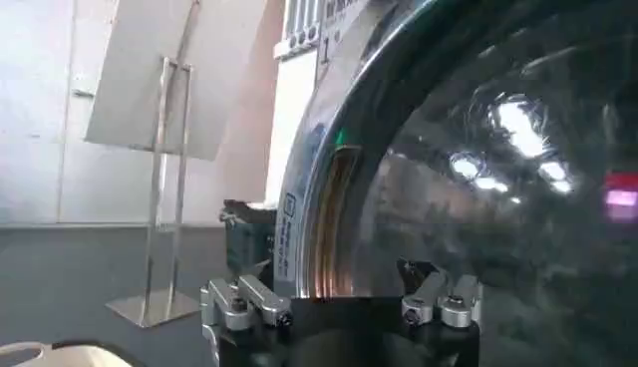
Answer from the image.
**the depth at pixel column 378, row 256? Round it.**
36 centimeters.

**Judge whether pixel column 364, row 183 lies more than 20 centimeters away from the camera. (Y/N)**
Y.

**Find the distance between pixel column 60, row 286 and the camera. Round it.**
152 centimeters.

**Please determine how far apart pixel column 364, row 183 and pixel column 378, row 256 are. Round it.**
8 centimeters.

